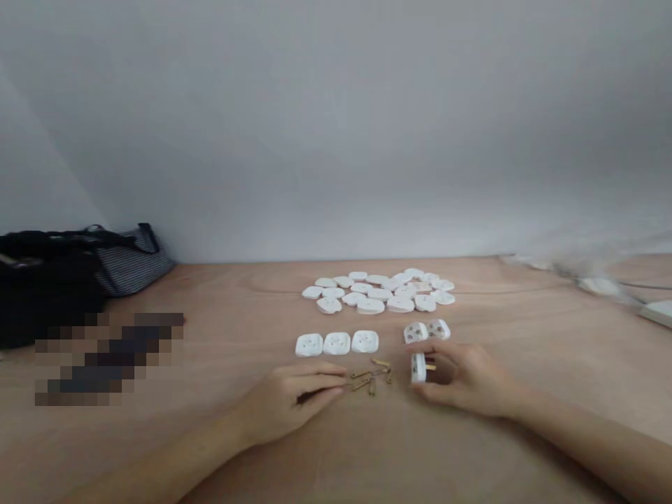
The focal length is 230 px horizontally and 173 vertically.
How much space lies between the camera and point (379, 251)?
894 mm

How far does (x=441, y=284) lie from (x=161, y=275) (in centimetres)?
72.0

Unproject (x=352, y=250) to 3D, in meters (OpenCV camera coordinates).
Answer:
(0.072, -0.009, 0.921)

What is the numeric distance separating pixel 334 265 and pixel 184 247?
2.599ft

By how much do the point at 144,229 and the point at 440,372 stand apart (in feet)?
2.677

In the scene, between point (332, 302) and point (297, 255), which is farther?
point (297, 255)

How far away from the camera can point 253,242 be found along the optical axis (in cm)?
105.7

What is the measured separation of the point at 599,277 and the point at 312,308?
1.869 feet

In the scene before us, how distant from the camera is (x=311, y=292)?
50.1 cm

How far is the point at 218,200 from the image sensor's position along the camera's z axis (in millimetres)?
1025

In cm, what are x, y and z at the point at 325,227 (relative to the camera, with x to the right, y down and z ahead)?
(-4.1, -13.6, 96.7)

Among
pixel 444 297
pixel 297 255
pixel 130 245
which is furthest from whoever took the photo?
pixel 297 255

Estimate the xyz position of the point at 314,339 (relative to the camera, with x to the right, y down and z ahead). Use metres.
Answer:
(-0.032, 0.180, 0.357)

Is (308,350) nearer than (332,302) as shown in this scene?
Yes

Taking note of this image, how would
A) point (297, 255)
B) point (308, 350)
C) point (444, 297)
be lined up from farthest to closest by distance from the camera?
point (297, 255)
point (444, 297)
point (308, 350)

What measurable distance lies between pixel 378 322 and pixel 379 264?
26.5 cm

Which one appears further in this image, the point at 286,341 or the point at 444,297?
the point at 444,297

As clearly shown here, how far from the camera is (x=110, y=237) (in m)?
0.556

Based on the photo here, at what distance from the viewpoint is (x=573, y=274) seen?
478mm

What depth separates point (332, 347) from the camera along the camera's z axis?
33.7cm

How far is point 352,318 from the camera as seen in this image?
0.397 metres

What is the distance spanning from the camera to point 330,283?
0.531 m

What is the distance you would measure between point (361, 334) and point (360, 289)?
15.4 cm
